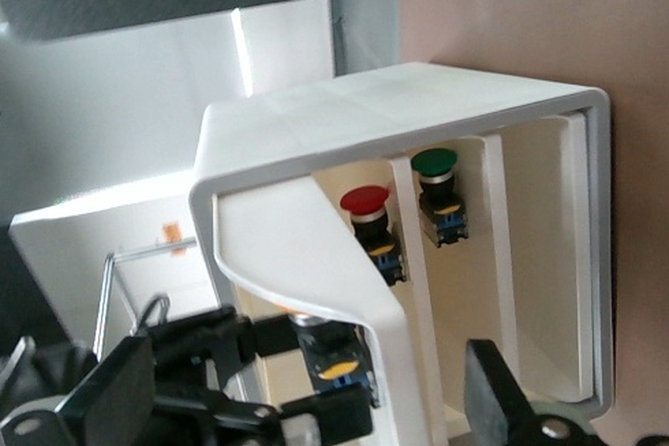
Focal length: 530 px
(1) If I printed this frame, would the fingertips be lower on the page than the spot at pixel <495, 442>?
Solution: no
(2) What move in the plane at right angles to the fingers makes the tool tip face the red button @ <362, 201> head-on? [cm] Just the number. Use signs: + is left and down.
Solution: (-2.6, -1.5)
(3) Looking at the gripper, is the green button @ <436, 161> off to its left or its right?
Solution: right
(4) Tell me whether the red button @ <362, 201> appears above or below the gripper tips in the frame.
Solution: above
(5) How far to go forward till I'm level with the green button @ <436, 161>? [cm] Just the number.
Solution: 27.3
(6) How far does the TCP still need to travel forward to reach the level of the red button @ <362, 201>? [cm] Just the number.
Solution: 24.0
